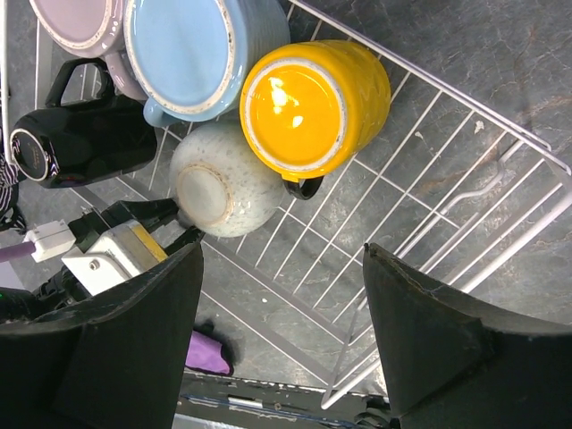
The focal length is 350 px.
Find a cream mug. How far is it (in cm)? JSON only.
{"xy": [227, 192], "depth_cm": 25.4}
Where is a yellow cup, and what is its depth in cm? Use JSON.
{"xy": [315, 100], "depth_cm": 19.5}
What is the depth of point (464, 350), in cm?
6.7
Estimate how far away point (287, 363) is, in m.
0.504
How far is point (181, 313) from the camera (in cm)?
11.7
